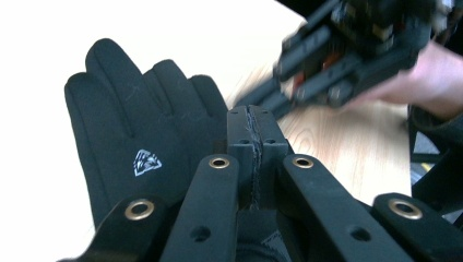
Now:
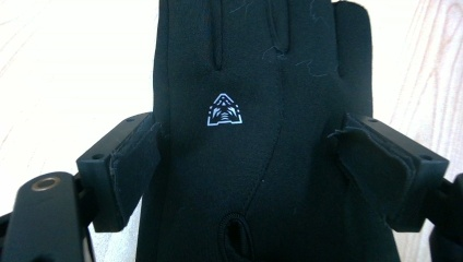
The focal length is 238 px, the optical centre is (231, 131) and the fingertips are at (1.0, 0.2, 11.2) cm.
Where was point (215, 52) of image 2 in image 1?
[126, 127]
